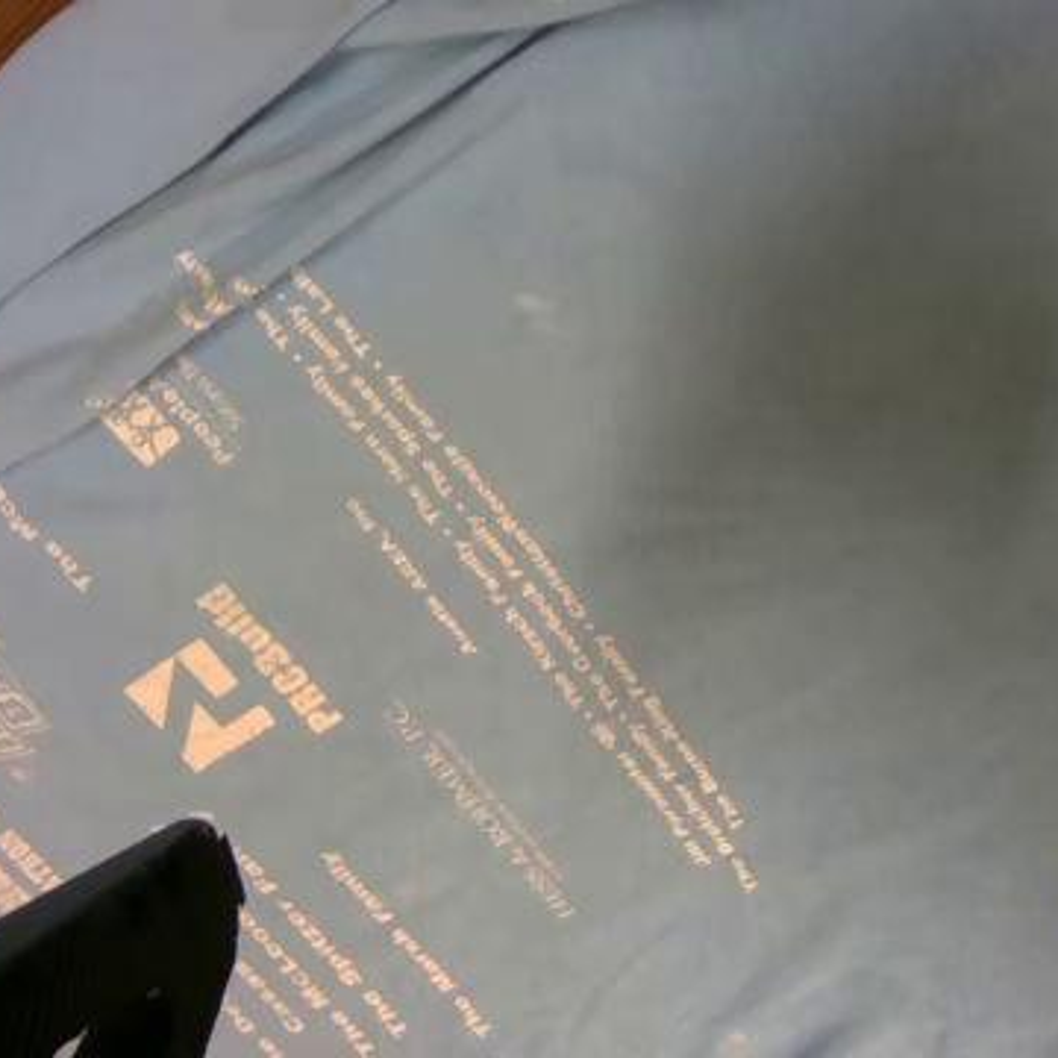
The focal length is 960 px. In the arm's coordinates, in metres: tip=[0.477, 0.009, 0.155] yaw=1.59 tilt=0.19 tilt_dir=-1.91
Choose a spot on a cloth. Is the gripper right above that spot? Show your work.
Cloth: pixel (674, 465)
Going straight down, the gripper lands at: (772, 442)
Error right in the image ≈ -0.025 m
Error up in the image ≈ -0.009 m
Image right, in the arm's axes = (cos(yaw), sin(yaw)) = (cos(1.59), sin(1.59)) = (-0.019, 1.000)
Image up, in the arm's axes = (-sin(yaw), cos(yaw)) = (-1.000, -0.019)
Move = error right × image right + error up × image up = -0.025 × (-0.019, 1.000) + (-0.009) × (-1.000, -0.019) = (0.009, -0.025) m
Goal = tip + move = (0.477, 0.009) + (0.009, -0.025) = (0.486, -0.016) m
Distance to move = √(0.009² + (-0.025)²) = 0.027 m
Lined up (within 0.02 m)? 0.027 ≥ 0.02, so no
